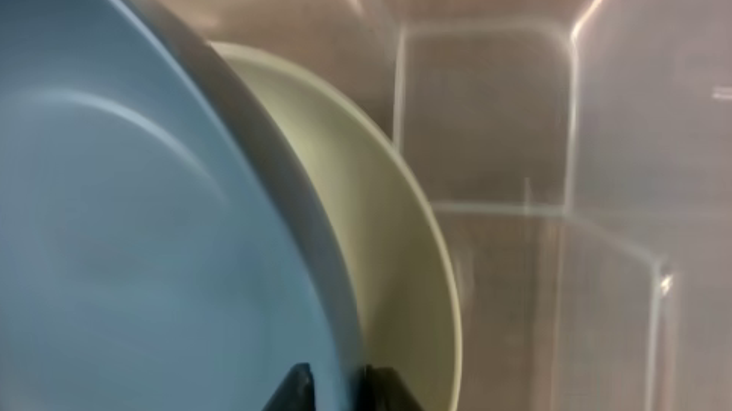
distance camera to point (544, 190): 19.6 centimeters.
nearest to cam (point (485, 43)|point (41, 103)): Point (41, 103).
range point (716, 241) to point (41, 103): 22.5 centimeters.
